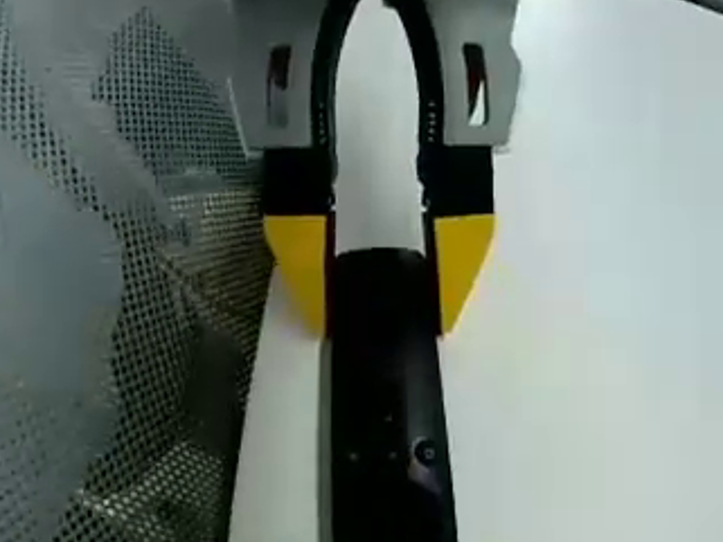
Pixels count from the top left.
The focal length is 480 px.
The surface at x=293, y=48 sits 13.9 cm from the camera.
The surface at x=537, y=75 sits 31.8 cm from the camera.
The surface at x=264, y=423 sits 16.2 cm from the camera.
The surface at x=320, y=25 sits 13.7 cm from the camera.
The surface at x=307, y=342 sits 18.2 cm from the camera.
The surface at x=305, y=329 sits 18.6 cm from the camera.
From the viewpoint of this photo, the surface at x=503, y=21 is 13.4 cm away.
